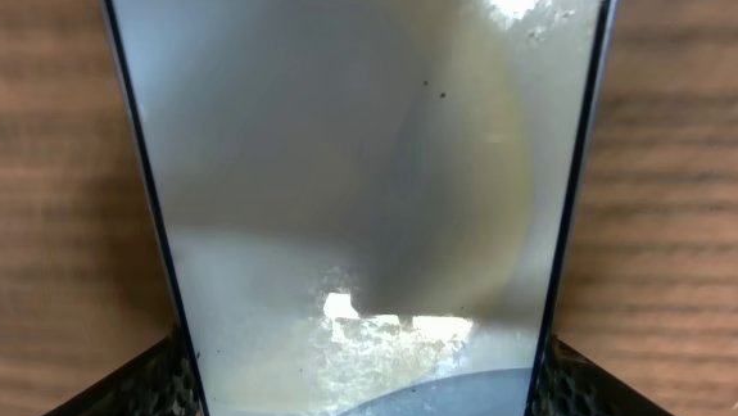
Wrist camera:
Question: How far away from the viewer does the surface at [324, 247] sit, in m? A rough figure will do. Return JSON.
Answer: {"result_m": 0.08}

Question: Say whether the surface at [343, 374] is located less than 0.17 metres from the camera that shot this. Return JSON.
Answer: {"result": true}

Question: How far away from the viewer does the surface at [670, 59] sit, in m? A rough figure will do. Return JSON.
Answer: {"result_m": 0.07}

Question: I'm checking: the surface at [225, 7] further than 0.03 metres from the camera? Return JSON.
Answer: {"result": true}

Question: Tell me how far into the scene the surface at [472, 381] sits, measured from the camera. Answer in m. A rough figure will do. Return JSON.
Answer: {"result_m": 0.09}

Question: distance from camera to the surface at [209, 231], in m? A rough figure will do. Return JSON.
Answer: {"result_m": 0.08}

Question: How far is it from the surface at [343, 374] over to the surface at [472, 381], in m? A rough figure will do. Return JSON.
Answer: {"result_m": 0.03}

